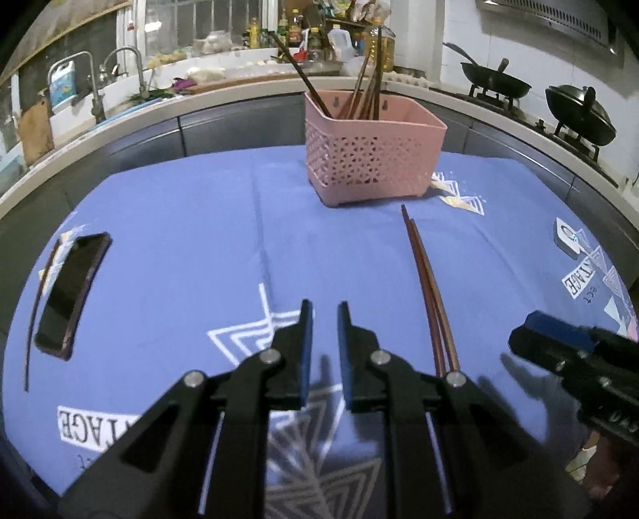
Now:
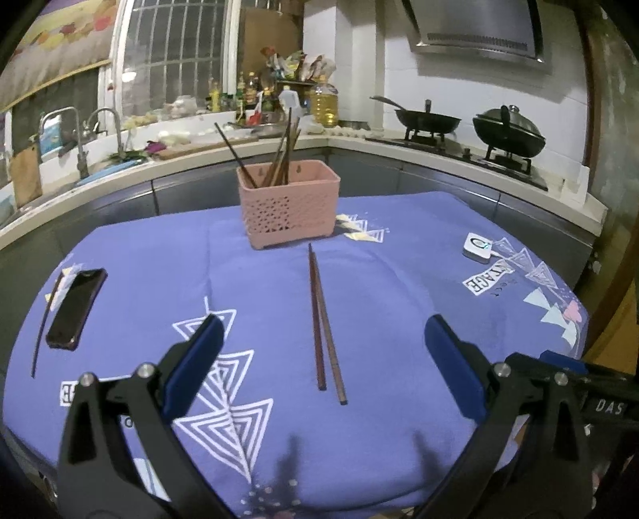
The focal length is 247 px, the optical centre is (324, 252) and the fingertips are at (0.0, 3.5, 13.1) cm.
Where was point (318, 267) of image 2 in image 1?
[421, 243]
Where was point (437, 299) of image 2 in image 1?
[548, 300]
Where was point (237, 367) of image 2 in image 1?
[325, 413]
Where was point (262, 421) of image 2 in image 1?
[364, 491]
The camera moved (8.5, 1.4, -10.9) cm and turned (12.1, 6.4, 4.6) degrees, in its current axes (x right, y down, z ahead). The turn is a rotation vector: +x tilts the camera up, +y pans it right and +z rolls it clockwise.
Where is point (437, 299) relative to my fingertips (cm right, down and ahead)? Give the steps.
Match in image 1: (548, 300)
Lens distortion: too large to triangulate
Depth by eye ~ 31.8 cm
Right of the camera ~ 16.0 cm
Down from the camera ~ 6.6 cm
From the fingertips = (right, down, depth) - fingertips = (16.0, 6.6, 31.8) - (0.0, 3.5, 13.1) = (16.0, 3.1, 18.7) cm
Is that point where the fingertips would close? no
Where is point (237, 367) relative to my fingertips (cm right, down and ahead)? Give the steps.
Match in image 1: (325, 413)
Lens distortion: noticeable, but triangulation still works here
With the camera's turn undone = (325, 413) rotated by (-12.1, -6.4, -4.6) degrees = (313, 502)
Shift in y = 502 - 367 = 135 px
Pixels from centre = 502 - 252 = 250 px
Depth = (focal length * move down - pixels from centre * move ahead) / shift = (247 * 1.4 - 250 * (-10.9)) / 135 = (345.8 - (-2725)) / 135 = 3070.8 / 135 = 22.7 cm
Right of the camera ~ -9.1 cm
Down from the camera ~ 12.2 cm
From the fingertips = (right, down, depth) - fingertips = (-9.1, 12.2, 22.7) - (0.0, 3.5, 13.1) = (-9.1, 8.7, 9.6) cm
Is that point where the fingertips would close? no
